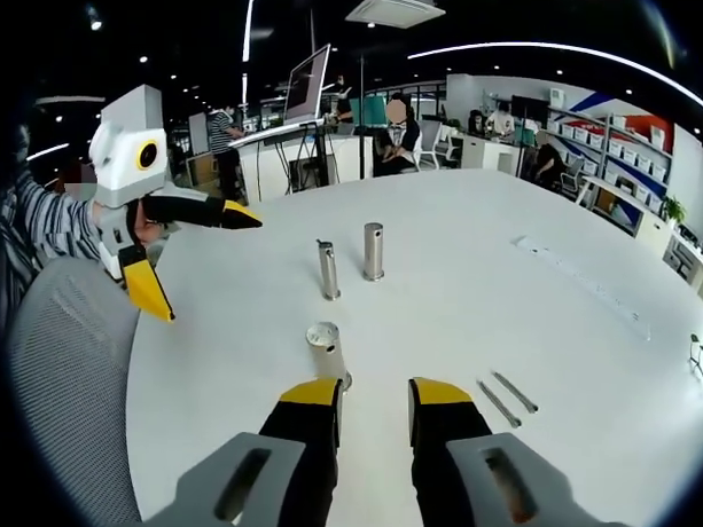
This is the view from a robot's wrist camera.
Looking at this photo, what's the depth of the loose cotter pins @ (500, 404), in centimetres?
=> 13.8 centimetres
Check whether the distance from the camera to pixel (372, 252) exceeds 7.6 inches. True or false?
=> true
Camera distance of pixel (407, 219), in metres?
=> 0.417 metres
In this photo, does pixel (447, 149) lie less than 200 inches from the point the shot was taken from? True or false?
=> true
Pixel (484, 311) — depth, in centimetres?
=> 22.5 centimetres
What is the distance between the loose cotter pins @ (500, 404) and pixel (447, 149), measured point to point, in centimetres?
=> 374.0 centimetres
